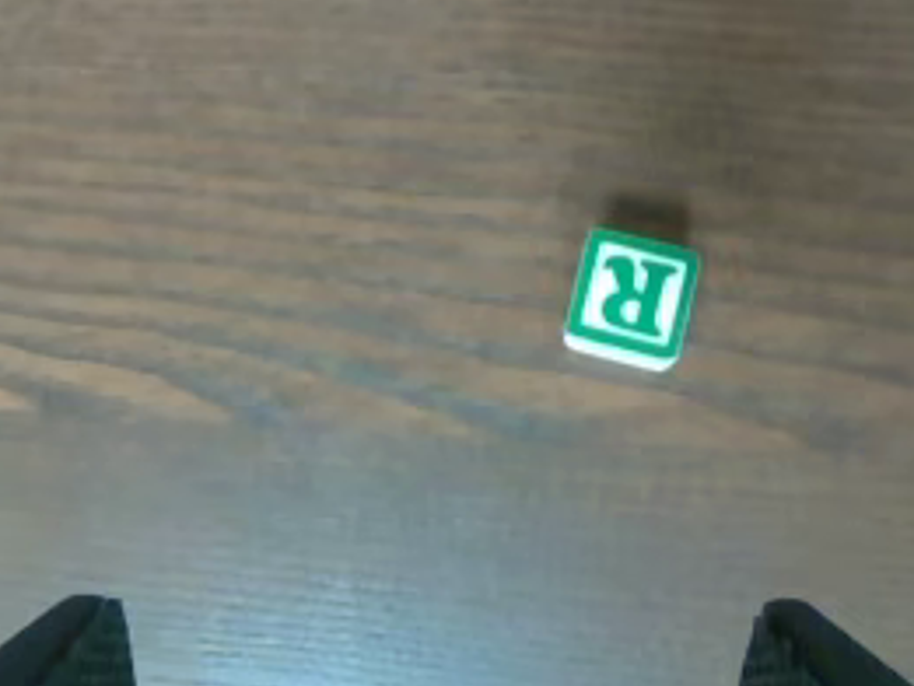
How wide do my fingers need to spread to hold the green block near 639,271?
2.9 centimeters

